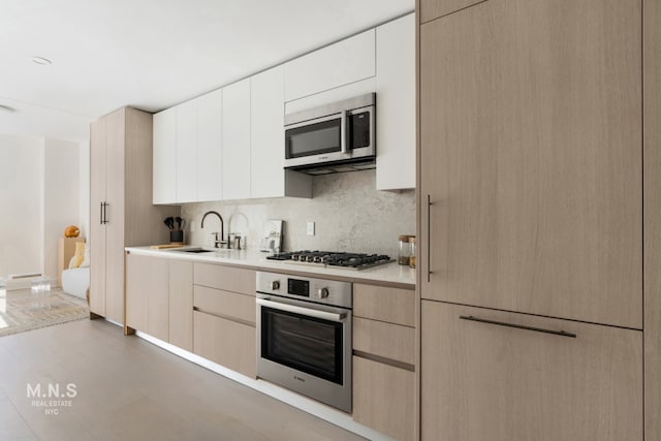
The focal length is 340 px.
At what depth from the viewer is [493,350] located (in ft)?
4.23

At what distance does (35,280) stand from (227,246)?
10.7 feet

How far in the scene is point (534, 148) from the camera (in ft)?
3.94

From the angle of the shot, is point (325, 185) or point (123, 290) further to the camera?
point (123, 290)

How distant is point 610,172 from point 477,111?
0.49 meters

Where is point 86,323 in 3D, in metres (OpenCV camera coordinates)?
(-2.78, 1.17, 3.84)

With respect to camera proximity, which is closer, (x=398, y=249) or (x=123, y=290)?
(x=398, y=249)

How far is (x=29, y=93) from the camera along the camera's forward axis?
10.9 feet

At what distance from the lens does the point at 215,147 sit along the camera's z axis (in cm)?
301

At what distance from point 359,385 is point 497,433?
2.34ft

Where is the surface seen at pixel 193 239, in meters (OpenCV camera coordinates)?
(-1.54, 0.21, 3.79)

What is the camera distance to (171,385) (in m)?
2.44

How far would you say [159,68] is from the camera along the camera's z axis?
270 centimetres

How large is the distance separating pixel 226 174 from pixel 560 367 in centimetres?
259

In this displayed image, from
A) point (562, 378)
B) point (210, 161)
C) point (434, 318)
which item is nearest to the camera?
point (562, 378)

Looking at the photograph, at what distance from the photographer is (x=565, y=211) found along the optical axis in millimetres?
1146

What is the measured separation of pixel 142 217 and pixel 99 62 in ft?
5.15

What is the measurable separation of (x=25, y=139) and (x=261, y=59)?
219 inches

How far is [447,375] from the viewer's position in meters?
1.38

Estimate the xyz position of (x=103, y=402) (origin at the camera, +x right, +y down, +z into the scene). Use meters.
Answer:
(-1.48, 1.18, 2.20)

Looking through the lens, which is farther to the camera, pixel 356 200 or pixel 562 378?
pixel 356 200

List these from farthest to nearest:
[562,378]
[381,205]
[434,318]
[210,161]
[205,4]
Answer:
[210,161]
[381,205]
[205,4]
[434,318]
[562,378]

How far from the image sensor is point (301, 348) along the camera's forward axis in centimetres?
207
